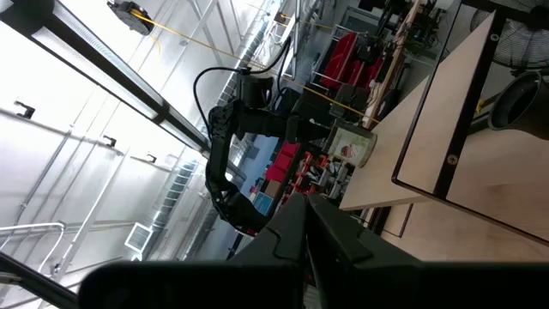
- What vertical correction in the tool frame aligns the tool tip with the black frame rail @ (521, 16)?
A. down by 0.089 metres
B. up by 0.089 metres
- B
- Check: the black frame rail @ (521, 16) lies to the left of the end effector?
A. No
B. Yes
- A
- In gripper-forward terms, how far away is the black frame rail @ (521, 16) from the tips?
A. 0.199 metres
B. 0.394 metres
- A
